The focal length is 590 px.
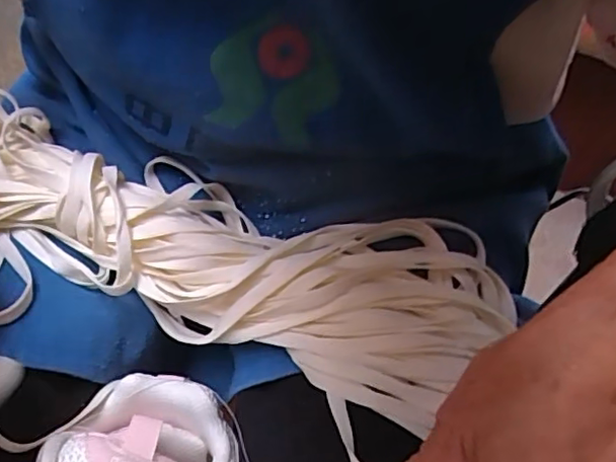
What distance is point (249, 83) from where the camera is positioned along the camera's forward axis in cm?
29.9

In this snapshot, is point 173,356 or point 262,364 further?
point 173,356

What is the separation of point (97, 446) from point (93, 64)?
19.4cm

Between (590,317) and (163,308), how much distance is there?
0.716ft

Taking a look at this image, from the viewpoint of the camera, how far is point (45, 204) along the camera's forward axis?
1.053ft

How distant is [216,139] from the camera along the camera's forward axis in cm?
31.6

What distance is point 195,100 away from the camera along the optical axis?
0.985 ft

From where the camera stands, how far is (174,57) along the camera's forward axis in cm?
29.0

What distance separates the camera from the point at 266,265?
0.325 metres

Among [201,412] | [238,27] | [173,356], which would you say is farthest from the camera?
[173,356]

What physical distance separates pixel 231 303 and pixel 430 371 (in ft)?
0.359

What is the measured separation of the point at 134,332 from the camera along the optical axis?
0.334 metres

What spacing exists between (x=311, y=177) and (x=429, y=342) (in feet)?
0.368

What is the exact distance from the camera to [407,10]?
0.886ft

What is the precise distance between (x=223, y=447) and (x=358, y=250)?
0.436ft

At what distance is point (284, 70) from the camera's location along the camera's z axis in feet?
0.986

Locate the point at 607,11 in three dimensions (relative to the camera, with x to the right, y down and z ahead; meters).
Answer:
(0.121, -0.090, 0.270)

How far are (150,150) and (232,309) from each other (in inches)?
4.51

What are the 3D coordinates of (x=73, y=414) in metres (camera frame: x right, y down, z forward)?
(-0.123, 0.097, 0.295)

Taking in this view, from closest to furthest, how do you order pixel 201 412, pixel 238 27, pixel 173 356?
pixel 238 27 < pixel 201 412 < pixel 173 356

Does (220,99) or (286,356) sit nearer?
(220,99)

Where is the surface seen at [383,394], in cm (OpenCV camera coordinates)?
(3.7, 8.3, 30.7)

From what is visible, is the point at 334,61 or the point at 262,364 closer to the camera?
the point at 334,61
